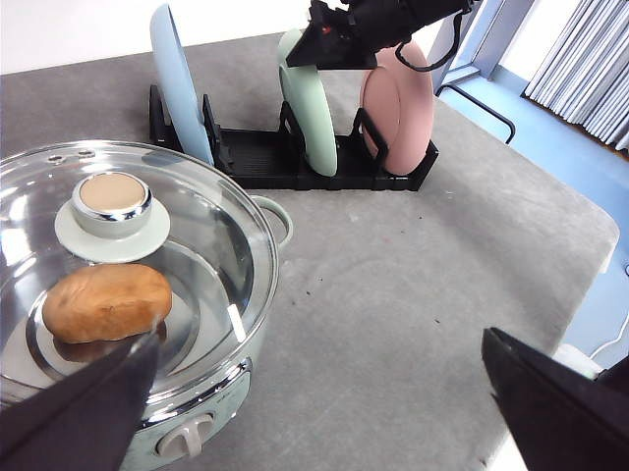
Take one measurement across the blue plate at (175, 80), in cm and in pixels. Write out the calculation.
Physical size ≈ 3.2 cm
Edge pixels: (163, 91), (192, 83)
Size in the image = √((192 − 163)² + (91 − 83)²) = 30 px
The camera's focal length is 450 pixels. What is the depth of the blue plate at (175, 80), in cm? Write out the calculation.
Distance from the camera = focal length × physical size ÷ size in the image = 450 × 3.2 ÷ 30 = 48.0 cm
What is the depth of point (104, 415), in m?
0.091
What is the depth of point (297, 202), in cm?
63.6
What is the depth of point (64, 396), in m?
0.089
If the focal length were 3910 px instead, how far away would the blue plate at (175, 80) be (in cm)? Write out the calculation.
Distance from the camera = focal length × physical size ÷ size in the image = 3910 × 3.2 ÷ 30 = 417.1 cm
